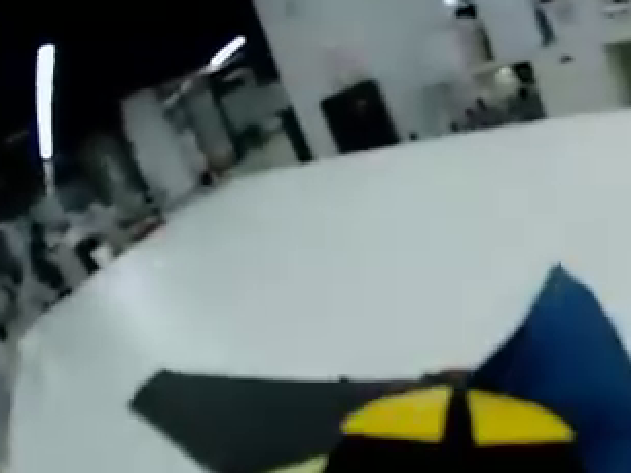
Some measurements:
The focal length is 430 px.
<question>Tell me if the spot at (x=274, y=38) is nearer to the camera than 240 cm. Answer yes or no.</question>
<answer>No.</answer>
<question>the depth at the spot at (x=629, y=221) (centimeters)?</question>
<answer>Around 37.9 cm.</answer>
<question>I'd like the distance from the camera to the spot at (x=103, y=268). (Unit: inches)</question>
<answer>The spot at (x=103, y=268) sits about 60.2 in away.</answer>
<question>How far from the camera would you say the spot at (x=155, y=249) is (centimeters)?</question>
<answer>It's 135.8 cm away.</answer>
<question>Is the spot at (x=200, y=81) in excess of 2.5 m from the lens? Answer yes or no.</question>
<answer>Yes.</answer>
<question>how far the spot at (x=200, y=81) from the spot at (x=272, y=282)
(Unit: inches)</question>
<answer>roughly 215.1 in</answer>
